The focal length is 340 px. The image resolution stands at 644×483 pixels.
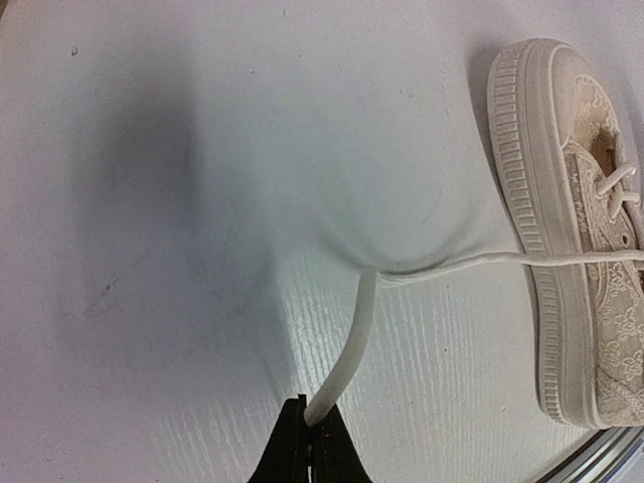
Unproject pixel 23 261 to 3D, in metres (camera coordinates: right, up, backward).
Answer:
(-0.133, -0.012, -0.119)

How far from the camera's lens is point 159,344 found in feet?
0.432

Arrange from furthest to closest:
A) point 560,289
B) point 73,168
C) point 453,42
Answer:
point 453,42 > point 560,289 > point 73,168

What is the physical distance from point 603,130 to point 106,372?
0.291 m

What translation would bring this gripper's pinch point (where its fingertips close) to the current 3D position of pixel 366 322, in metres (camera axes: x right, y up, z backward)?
(0.024, 0.012, -0.058)

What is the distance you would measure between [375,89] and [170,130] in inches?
3.93

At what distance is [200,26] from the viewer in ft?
0.463

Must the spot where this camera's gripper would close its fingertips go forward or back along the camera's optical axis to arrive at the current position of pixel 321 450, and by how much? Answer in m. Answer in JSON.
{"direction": "back", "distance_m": 0.028}

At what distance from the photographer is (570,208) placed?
0.132 metres

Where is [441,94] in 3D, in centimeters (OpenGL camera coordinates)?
(7.0, 7.7, -16.7)

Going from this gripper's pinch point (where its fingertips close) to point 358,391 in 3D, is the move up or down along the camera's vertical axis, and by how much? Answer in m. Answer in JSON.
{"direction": "down", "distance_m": 0.022}

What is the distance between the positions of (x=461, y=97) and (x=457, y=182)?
0.051 meters

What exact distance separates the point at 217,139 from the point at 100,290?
0.275 ft

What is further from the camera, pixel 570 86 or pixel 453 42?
pixel 453 42

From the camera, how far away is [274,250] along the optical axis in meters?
0.144

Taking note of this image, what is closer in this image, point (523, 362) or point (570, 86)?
point (570, 86)

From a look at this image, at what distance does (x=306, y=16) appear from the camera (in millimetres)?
153

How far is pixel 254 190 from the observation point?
144 millimetres

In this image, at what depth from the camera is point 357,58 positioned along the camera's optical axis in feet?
0.517

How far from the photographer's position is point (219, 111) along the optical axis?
14.2 centimetres

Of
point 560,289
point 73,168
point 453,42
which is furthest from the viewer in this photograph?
point 453,42

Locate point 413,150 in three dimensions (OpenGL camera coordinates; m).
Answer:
(0.049, 0.042, -0.161)

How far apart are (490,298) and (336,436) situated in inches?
5.29

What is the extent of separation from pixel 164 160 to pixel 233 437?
0.419 ft

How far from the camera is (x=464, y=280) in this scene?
16.4 cm

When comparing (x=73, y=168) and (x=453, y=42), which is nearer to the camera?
(x=73, y=168)

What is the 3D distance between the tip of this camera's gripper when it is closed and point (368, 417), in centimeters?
7.3
